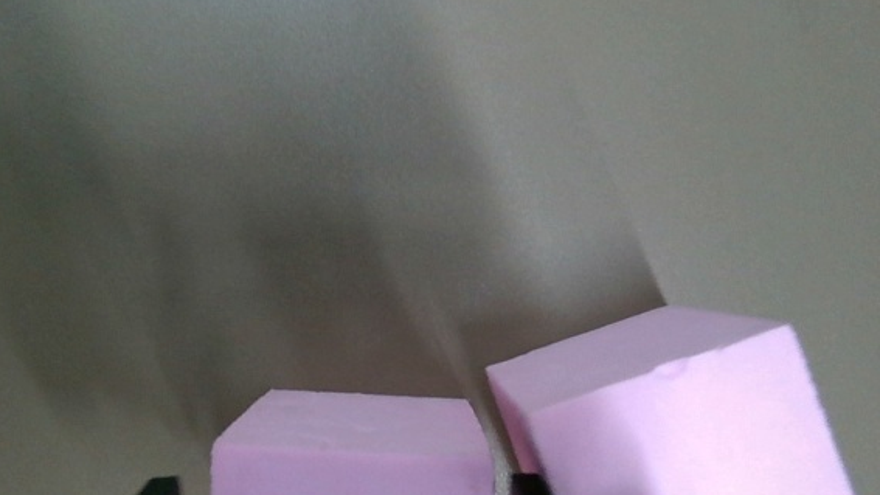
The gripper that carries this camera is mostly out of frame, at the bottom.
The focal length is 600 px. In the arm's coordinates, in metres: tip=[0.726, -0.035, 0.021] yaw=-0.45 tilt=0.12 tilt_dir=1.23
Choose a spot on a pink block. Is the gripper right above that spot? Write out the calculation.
Pink block: at (674, 427)
Going straight down, the gripper lands at: (347, 489)
Gap right in the picture ≈ 0.072 m
Gap up in the picture ≈ 0.025 m
Picture right, in the arm's axes = (cos(yaw), sin(yaw)) = (cos(-0.45), sin(-0.45)) = (0.900, -0.435)
Picture up, in the arm's axes = (-sin(yaw), cos(yaw)) = (0.435, 0.900)
Move = gap right * picture right + gap up * picture up = 0.072 * (0.900, -0.435) + 0.025 * (0.435, 0.900) = (0.076, -0.009) m
New position = tip + move = (0.726, -0.035) + (0.076, -0.009) = (0.802, -0.044) m
Length of the move = sqrt(0.076^2 + (-0.009)^2) = 0.077 m
Lined up (within 0.02 m)? 0.077 >= 0.02, so no
